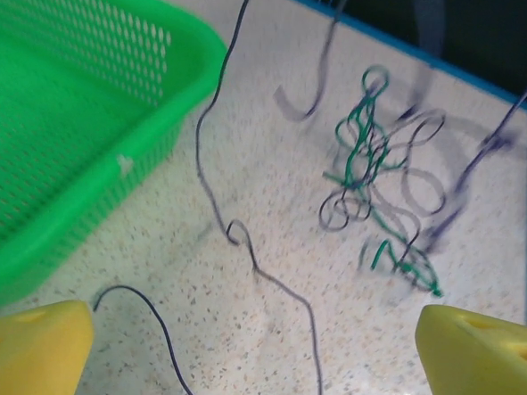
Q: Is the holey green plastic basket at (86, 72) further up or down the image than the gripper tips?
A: up
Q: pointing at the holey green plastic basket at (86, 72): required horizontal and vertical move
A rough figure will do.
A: left: 16 centimeters, up: 3 centimeters
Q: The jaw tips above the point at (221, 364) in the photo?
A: yes
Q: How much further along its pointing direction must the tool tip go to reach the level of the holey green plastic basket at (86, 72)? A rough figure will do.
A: 27 centimeters
